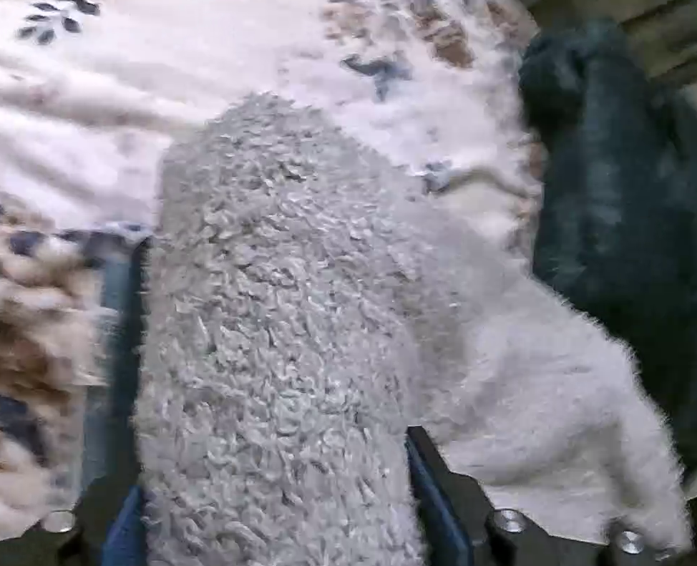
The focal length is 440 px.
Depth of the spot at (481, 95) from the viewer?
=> About 0.680 m
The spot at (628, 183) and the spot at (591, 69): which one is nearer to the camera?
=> The spot at (628, 183)
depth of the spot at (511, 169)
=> About 0.658 m
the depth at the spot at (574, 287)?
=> About 0.585 m
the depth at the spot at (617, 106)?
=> About 0.666 m
